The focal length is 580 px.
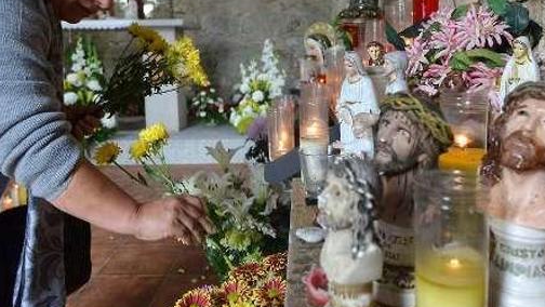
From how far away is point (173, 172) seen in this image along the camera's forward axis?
4122mm

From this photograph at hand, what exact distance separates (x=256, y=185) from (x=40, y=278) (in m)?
0.67

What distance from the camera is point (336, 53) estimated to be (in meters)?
1.71

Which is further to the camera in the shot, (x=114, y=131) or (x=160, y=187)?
(x=114, y=131)

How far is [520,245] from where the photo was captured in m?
0.71

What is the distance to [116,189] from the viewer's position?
3.43 ft

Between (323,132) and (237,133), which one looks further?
(237,133)

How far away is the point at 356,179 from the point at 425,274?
5.8 inches

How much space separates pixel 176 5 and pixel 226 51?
25.9 inches

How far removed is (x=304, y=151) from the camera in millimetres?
1230

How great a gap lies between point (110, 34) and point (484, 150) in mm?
5163

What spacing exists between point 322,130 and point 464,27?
42 cm

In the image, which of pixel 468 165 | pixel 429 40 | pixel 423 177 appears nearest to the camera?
pixel 423 177

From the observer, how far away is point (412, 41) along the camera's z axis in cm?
127

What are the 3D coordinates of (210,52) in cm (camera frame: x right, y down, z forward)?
(-62, -101, 573)

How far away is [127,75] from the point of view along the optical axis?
1619 mm

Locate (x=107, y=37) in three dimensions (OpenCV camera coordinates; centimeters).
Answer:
(-160, -113, 563)

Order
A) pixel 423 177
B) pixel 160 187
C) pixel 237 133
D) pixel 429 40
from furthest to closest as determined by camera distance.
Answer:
pixel 237 133 → pixel 160 187 → pixel 429 40 → pixel 423 177

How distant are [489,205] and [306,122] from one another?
2.38 feet

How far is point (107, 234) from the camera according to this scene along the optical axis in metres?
2.96

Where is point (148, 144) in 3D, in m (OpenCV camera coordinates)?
(-0.36, -0.03, 1.69)

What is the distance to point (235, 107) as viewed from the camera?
5.13 m

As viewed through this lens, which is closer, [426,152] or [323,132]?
[426,152]
